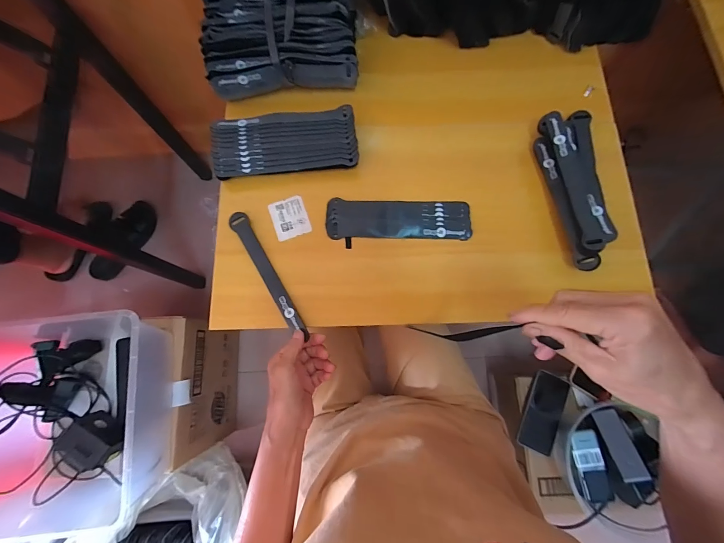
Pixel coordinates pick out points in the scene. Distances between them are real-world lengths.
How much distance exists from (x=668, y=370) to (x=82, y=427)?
754 millimetres

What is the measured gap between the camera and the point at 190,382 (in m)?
0.634

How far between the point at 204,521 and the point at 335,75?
2.434ft

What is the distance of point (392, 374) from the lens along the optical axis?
523mm

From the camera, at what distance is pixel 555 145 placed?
434mm

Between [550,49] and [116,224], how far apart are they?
1185 mm

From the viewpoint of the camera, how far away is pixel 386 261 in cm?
44.7

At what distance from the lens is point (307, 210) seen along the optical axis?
0.458 meters

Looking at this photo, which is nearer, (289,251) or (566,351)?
(566,351)

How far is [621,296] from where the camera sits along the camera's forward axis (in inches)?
8.60

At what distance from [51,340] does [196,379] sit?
0.265 m

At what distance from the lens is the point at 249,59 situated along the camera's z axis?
433 millimetres

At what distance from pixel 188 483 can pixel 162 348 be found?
0.969ft

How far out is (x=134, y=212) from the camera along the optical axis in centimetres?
100.2

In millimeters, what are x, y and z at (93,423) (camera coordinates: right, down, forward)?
(-454, 257, 543)

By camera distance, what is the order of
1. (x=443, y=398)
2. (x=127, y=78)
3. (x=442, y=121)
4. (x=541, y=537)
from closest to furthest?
(x=541, y=537)
(x=443, y=398)
(x=442, y=121)
(x=127, y=78)

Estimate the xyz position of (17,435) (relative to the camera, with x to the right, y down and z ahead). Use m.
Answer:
(-0.596, 0.283, 0.555)

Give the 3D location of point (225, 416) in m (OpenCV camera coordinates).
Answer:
(-0.331, 0.353, 0.777)

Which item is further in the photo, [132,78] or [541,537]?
[132,78]

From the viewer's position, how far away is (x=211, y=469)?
0.641 m

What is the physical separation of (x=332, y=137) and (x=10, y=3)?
2.945 feet

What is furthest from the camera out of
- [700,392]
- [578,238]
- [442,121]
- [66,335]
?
[66,335]
